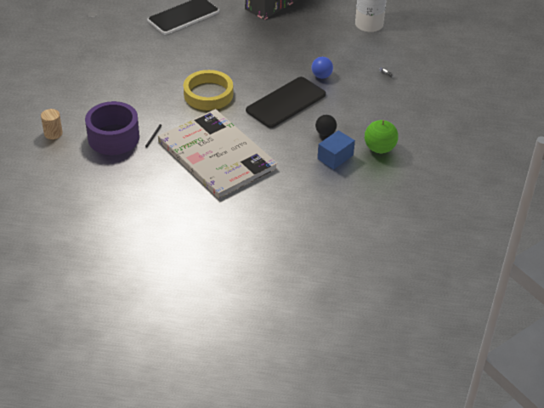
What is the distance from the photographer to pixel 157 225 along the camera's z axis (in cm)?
169.0

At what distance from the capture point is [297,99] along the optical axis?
6.322ft

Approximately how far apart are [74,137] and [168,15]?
0.414 m

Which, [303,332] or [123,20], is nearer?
[303,332]

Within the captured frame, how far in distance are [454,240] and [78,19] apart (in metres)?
0.949

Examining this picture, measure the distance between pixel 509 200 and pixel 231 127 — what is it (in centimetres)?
51.8

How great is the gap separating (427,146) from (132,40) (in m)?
0.658

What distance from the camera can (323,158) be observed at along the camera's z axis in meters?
1.804

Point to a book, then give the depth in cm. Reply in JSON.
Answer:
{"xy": [218, 153], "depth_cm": 180.4}

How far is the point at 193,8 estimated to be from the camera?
2.144 metres

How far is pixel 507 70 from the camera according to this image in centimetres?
202.4

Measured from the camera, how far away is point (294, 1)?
2181mm

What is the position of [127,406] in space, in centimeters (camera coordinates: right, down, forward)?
(-20.7, 28.9, 143.1)

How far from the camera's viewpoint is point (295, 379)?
147.1 centimetres

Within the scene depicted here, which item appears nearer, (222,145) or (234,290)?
(234,290)

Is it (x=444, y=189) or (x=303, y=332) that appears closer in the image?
(x=303, y=332)

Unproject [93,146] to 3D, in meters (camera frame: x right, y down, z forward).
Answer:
(-0.324, -0.104, 1.818)

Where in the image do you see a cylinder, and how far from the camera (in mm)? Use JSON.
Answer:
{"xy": [51, 123], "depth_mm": 1815}

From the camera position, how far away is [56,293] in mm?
1578
